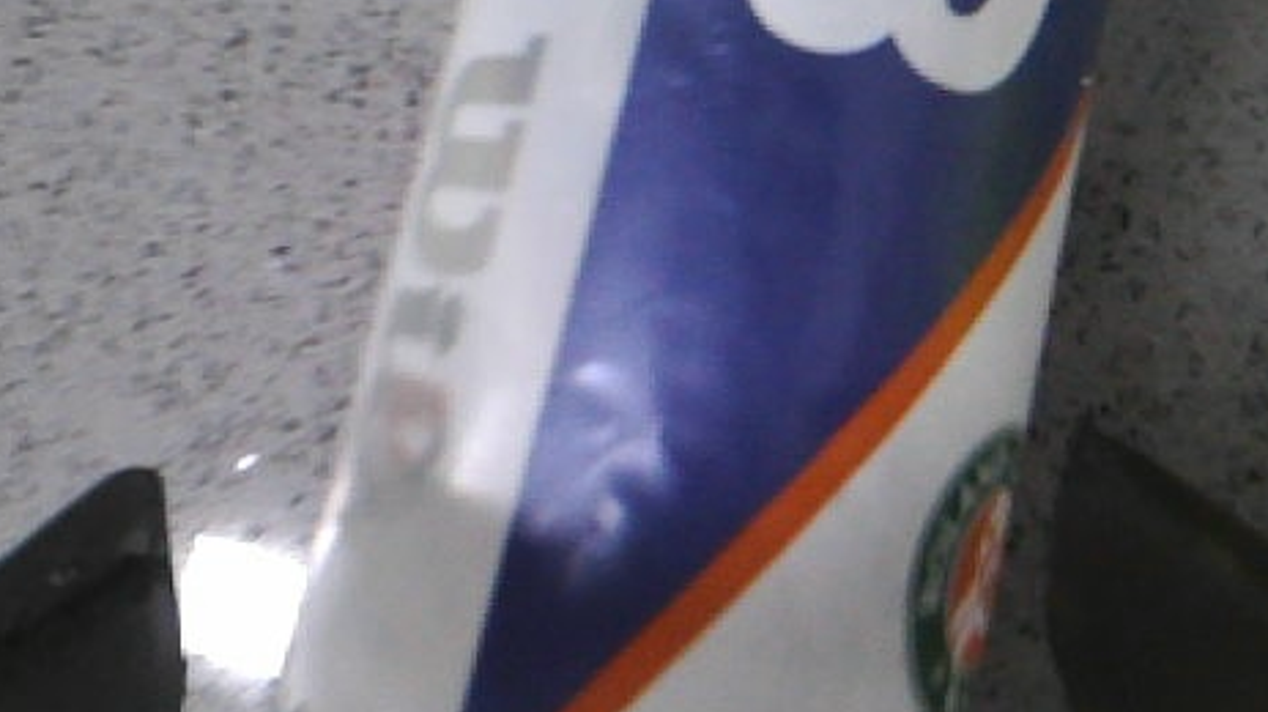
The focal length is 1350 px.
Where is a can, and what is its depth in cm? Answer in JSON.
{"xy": [655, 562], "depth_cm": 11.8}
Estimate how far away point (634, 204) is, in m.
0.12
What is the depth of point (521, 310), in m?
0.13
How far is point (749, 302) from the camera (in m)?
0.12
